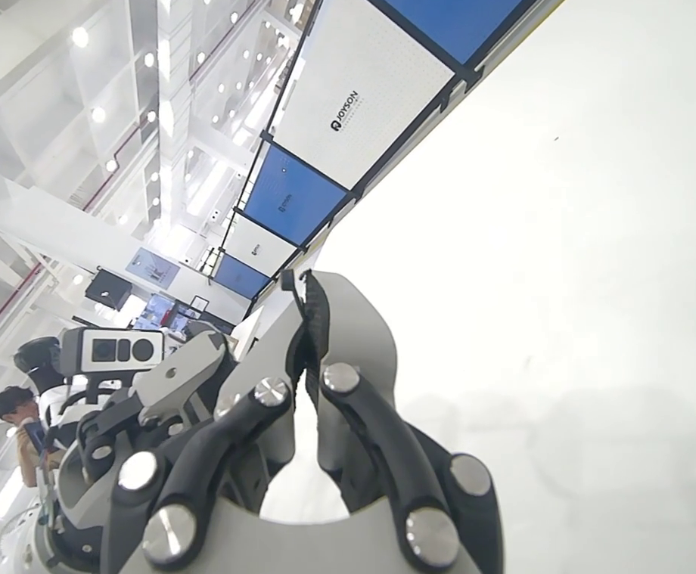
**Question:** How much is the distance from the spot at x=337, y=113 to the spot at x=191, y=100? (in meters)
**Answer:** about 4.697 m

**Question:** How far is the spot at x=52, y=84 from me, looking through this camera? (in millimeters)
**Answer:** about 4616 mm

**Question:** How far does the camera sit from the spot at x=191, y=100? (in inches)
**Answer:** about 238.3 in

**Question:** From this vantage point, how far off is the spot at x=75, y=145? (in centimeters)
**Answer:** about 524.9 cm

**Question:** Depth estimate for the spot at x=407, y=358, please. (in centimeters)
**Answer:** about 29.2 cm

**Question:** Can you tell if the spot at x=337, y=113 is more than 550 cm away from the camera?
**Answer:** no

